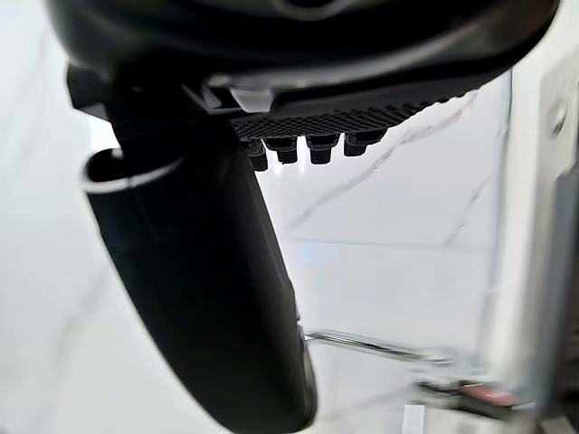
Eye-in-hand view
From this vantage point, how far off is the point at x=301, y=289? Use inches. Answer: 18.9 in
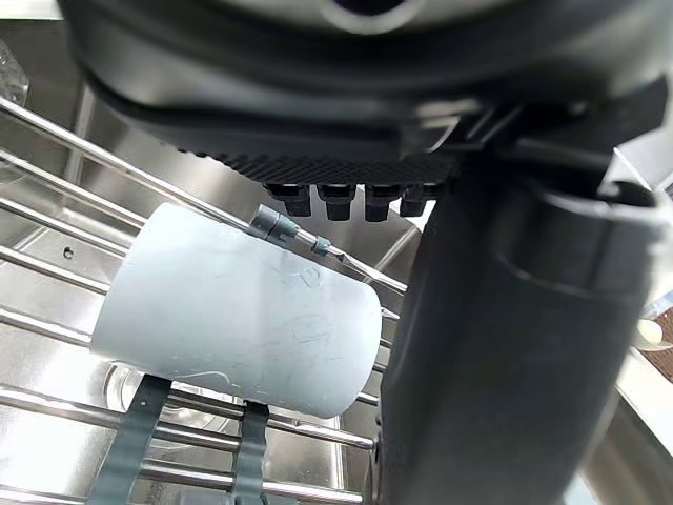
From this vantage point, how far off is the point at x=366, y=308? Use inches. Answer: 6.1 in
